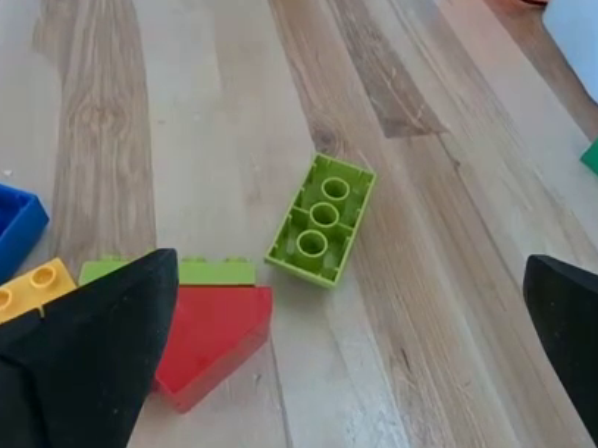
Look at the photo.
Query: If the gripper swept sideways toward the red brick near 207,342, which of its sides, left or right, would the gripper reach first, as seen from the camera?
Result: right
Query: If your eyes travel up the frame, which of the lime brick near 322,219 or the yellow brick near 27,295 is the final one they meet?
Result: the lime brick
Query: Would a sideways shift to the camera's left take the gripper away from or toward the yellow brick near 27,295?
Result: toward
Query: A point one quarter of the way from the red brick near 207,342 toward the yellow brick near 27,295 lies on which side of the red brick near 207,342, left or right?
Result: left
